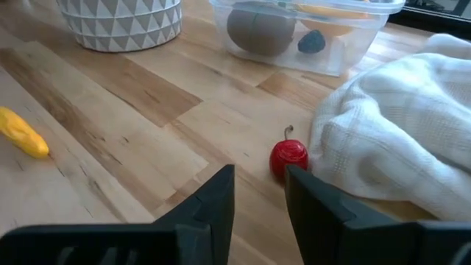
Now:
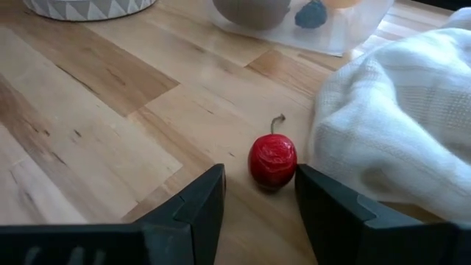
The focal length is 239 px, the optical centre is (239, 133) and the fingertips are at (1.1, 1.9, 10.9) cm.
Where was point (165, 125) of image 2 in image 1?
[193, 133]
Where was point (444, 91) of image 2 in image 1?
[415, 109]
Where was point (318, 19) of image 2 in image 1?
[317, 46]
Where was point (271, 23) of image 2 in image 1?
[277, 50]
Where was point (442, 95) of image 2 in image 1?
[414, 112]
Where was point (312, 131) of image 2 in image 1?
[312, 137]
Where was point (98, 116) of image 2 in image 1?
[140, 127]
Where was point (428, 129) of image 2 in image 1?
[409, 133]
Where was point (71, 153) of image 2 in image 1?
[122, 154]
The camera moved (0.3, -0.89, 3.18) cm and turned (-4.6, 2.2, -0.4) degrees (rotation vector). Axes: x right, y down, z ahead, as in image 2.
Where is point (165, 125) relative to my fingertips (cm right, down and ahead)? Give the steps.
In image 1: (193, 133)
Lens distortion: small
With the camera's turn undone = (193, 133) rotated by (4.6, -2.2, 0.4) degrees = (183, 113)
Disparity in x = 183 - 165 = 18 px
Pixels from centre = 183 - 239 = -56 px
Depth = (focal length * move right - pixels from centre * move ahead) / disparity = (239 * 0.3 - (-56) * 3.18) / 18 = (71.7 - (-178.08)) / 18 = 249.78 / 18 = 13.9 cm
Right of the camera = (x - centre x) * depth / focal length = (165 - 239) * 13.9 / 239 = -4.3 cm
Down from the camera = (y - centre y) * depth / focal length = (125 - 133) * 13.9 / 239 = -0.5 cm
Offset = (right, down, depth) - fingertips = (-4.3, -0.5, 13.9) - (1.1, 1.9, 10.9) = (-5.4, -2.4, 3.0) cm
Would closing now pinch that exact spot? no
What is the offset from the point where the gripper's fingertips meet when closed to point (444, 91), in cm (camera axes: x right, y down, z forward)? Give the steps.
In image 1: (415, 109)
Lens distortion: small
With the camera's turn undone = (415, 109) rotated by (4.6, -2.2, 0.4) degrees = (403, 92)
Disparity in x = 403 - 444 = -41 px
Pixels from centre = 403 - 239 = 164 px
Depth = (focal length * move right - pixels from centre * move ahead) / disparity = (239 * 0.3 - 164 * 3.18) / (-41) = (71.7 - 521.52) / (-41) = -449.82 / (-41) = 11.0 cm
Right of the camera = (x - centre x) * depth / focal length = (444 - 239) * 11.0 / 239 = 9.4 cm
Down from the camera = (y - centre y) * depth / focal length = (91 - 133) * 11.0 / 239 = -1.9 cm
Offset = (right, down, depth) - fingertips = (9.4, -1.9, 11.0) - (1.1, 1.9, 10.9) = (8.3, -3.8, 0.1) cm
Would closing now pinch that exact spot? no
